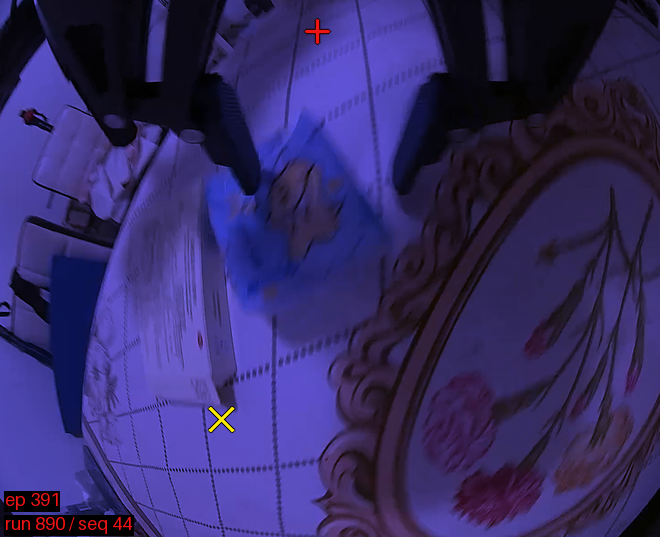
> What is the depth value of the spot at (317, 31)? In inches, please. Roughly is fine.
~8 in
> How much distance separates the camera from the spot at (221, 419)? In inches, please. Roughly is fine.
~7 in
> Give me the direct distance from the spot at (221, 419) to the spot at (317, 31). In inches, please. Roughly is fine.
~14 in
